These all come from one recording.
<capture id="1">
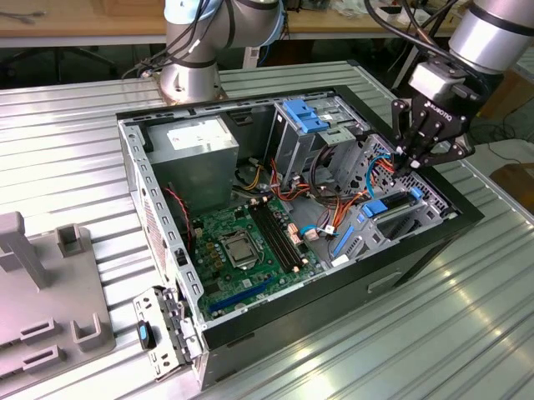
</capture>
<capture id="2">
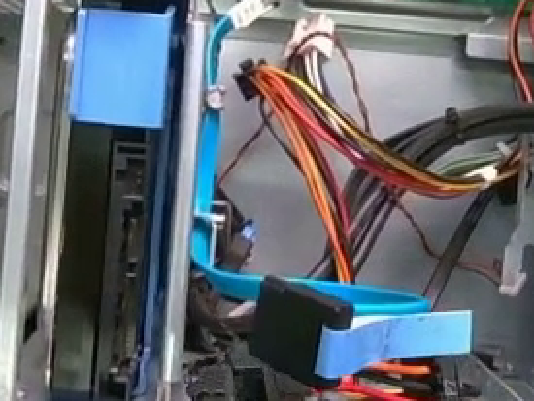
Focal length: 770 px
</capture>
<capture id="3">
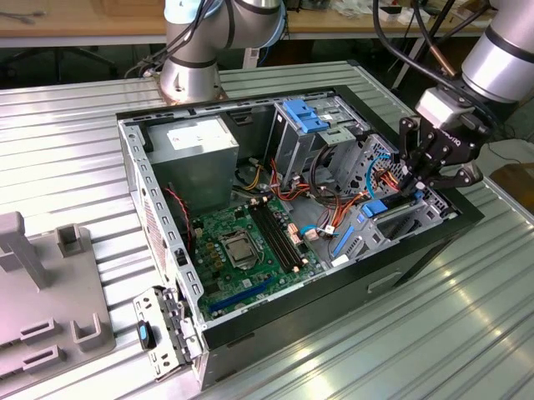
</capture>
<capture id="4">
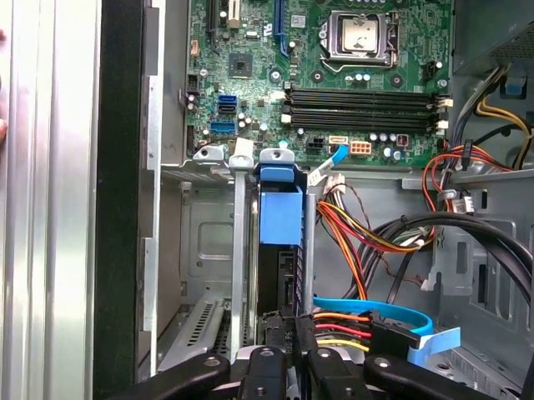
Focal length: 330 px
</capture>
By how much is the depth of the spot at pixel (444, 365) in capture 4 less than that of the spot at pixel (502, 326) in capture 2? 11.5 centimetres
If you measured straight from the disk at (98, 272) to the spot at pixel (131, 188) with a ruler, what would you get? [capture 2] 2.1 centimetres
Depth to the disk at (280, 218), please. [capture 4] 17.0 centimetres
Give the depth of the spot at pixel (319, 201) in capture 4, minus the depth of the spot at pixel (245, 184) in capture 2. -5.8 centimetres
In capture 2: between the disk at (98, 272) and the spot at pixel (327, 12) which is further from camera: the spot at pixel (327, 12)
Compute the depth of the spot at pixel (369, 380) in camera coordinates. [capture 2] 18.8 centimetres
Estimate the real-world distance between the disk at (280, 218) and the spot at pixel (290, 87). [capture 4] 17.6 centimetres
